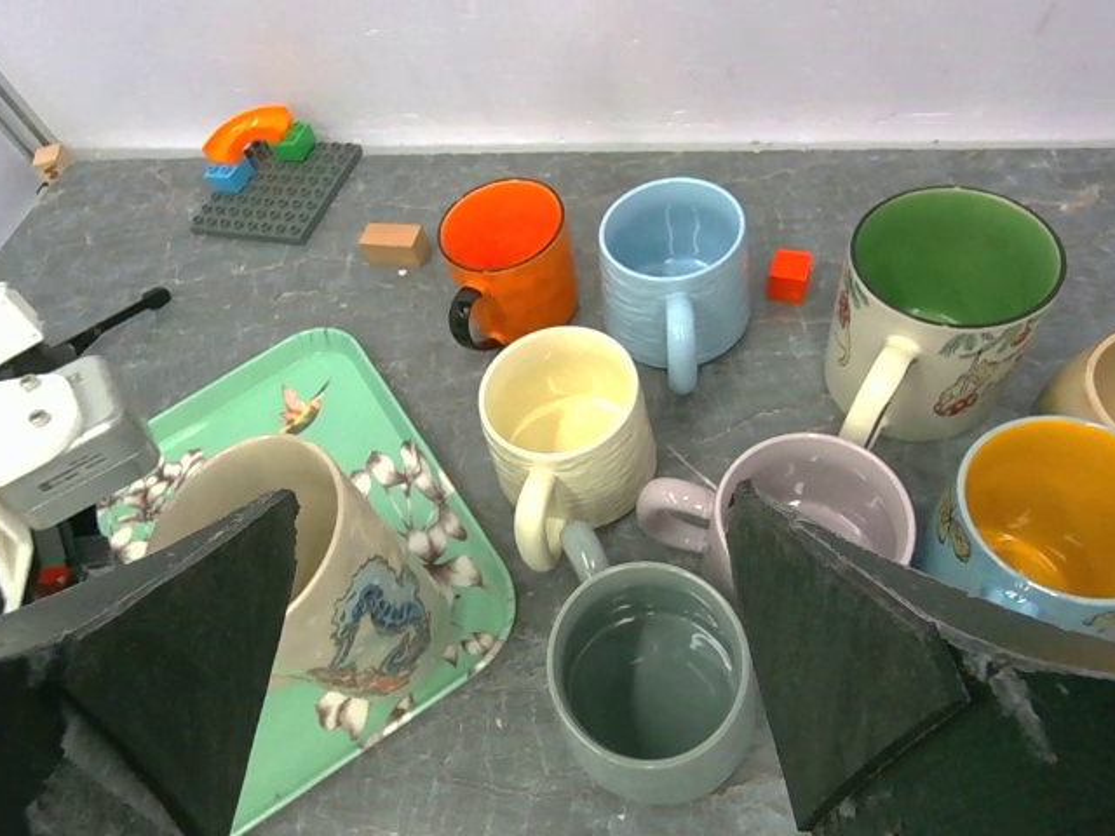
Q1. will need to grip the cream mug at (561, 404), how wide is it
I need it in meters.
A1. 0.090m

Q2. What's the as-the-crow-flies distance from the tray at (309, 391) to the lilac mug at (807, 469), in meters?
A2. 0.358m

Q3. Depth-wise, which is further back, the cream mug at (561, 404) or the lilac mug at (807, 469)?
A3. the cream mug

